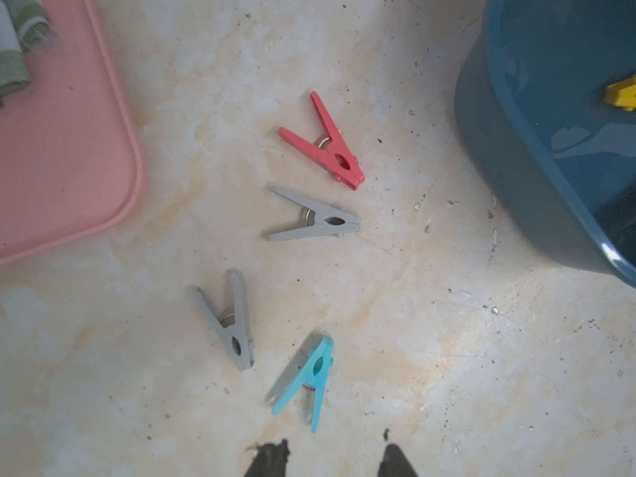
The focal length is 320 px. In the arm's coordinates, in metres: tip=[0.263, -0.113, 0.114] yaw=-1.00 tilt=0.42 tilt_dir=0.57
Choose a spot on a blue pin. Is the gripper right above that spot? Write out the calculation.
Blue pin: pixel (305, 381)
Going straight down, the gripper lands at: (320, 355)
Error right in the picture ~ -0.009 m
Error up in the picture ~ -0.016 m
Picture right, in the arm's axes = (cos(yaw), sin(yaw)) = (cos(-1.00), sin(-1.00)) = (0.540, -0.841)
Picture up, in the arm's axes = (-sin(yaw), cos(yaw)) = (0.841, 0.540)
Move = error right * picture right + error up * picture up = -0.009 * (0.540, -0.841) + (-0.016) * (0.841, 0.540) = (-0.018, -0.001) m
New position = tip + move = (0.263, -0.113) + (-0.018, -0.001) = (0.245, -0.114) m
Distance to move = sqrt((-0.018)**2 + (-0.001)**2) = 0.018 m
Lined up (within 0.02 m)? 0.018 < 0.02, so yes
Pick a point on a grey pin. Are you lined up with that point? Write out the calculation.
Grey pin: pixel (233, 321)
Going straight down, the gripper lands at: (320, 355)
Error right in the picture ~ -0.053 m
Error up in the picture ~ 0.017 m
Picture right, in the arm's axes = (cos(yaw), sin(yaw)) = (cos(-1.00), sin(-1.00)) = (0.540, -0.841)
Picture up, in the arm's axes = (-sin(yaw), cos(yaw)) = (0.841, 0.540)
Move = error right * picture right + error up * picture up = -0.053 * (0.540, -0.841) + 0.017 * (0.841, 0.540) = (-0.014, 0.054) m
New position = tip + move = (0.263, -0.113) + (-0.014, 0.054) = (0.249, -0.059) m
Distance to move = sqrt((-0.014)**2 + 0.054**2) = 0.056 m
Lined up (within 0.02 m)? 0.056 >= 0.02, so no
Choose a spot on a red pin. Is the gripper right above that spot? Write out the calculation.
Red pin: pixel (325, 139)
Going straight down, the gripper lands at: (320, 355)
Error right in the picture ~ 0.004 m
Error up in the picture ~ 0.119 m
Picture right, in the arm's axes = (cos(yaw), sin(yaw)) = (cos(-1.00), sin(-1.00)) = (0.540, -0.841)
Picture up, in the arm's axes = (-sin(yaw), cos(yaw)) = (0.841, 0.540)
Move = error right * picture right + error up * picture up = 0.004 * (0.540, -0.841) + 0.119 * (0.841, 0.540) = (0.102, 0.061) m
New position = tip + move = (0.263, -0.113) + (0.102, 0.061) = (0.365, -0.052) m
Distance to move = sqrt(0.102**2 + 0.061**2) = 0.119 m
Lined up (within 0.02 m)? 0.119 >= 0.02, so no
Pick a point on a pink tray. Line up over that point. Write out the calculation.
Pink tray: pixel (6, 171)
Going straight down, the gripper lands at: (320, 355)
Error right in the picture ~ -0.186 m
Error up in the picture ~ 0.104 m
Picture right, in the arm's axes = (cos(yaw), sin(yaw)) = (cos(-1.00), sin(-1.00)) = (0.540, -0.841)
Picture up, in the arm's axes = (-sin(yaw), cos(yaw)) = (0.841, 0.540)
Move = error right * picture right + error up * picture up = -0.186 * (0.540, -0.841) + 0.104 * (0.841, 0.540) = (-0.013, 0.213) m
New position = tip + move = (0.263, -0.113) + (-0.013, 0.213) = (0.250, 0.100) m
Distance to move = sqrt((-0.013)**2 + 0.213**2) = 0.213 m
Lined up before the move (within 0.02 m)? 0.213 >= 0.02, so no
